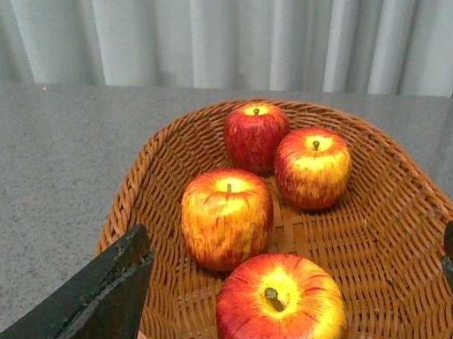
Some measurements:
(1) Give the horizontal offset in the image from the fingertips to the brown wicker basket near x=154, y=149. Give it in inches. Roughly is fine.
Solution: Left by 4 inches
(2) How far away along the pointing direction is the brown wicker basket near x=154, y=149 from the gripper fingertips in inches? Roughly is fine.
Solution: 8 inches
